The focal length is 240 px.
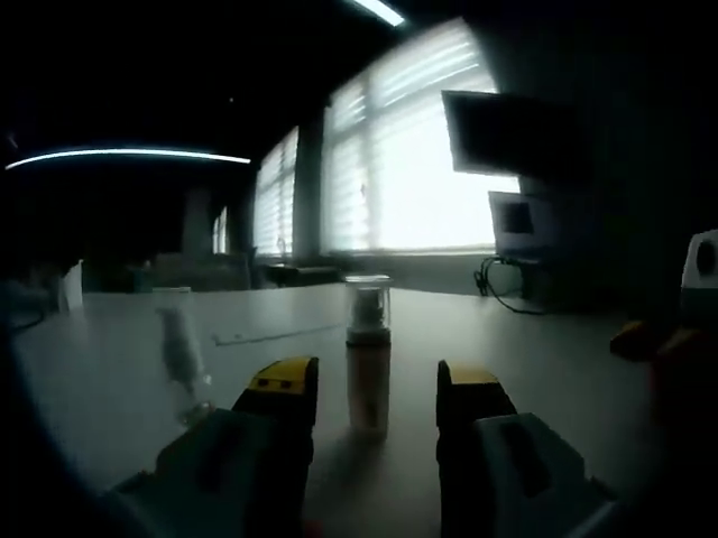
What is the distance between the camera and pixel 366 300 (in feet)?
0.46

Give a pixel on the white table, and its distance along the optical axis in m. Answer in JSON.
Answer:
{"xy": [550, 363], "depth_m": 0.208}

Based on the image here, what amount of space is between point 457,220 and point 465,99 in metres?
0.69

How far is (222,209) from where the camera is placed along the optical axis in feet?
13.40

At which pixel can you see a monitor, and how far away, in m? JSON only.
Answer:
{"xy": [511, 135], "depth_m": 0.680}

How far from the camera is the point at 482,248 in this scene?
1.15m

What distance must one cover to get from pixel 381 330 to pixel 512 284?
986 mm

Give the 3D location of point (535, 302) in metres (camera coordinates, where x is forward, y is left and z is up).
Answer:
(0.558, -0.502, -0.124)

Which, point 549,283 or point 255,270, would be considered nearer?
point 549,283

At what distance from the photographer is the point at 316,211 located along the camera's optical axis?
7.478 feet

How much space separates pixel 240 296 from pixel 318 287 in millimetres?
404

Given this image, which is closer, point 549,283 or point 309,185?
point 549,283

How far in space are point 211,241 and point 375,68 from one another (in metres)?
4.05

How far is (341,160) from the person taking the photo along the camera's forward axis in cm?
202.6

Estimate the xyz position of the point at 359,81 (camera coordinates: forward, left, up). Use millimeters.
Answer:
(1869, 41, 1752)

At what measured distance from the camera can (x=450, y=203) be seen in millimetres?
1279

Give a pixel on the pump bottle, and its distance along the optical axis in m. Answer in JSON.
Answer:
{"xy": [368, 370], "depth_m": 0.134}

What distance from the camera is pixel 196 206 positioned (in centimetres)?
375.2

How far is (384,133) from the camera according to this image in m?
1.65

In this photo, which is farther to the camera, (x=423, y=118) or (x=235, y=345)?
(x=423, y=118)
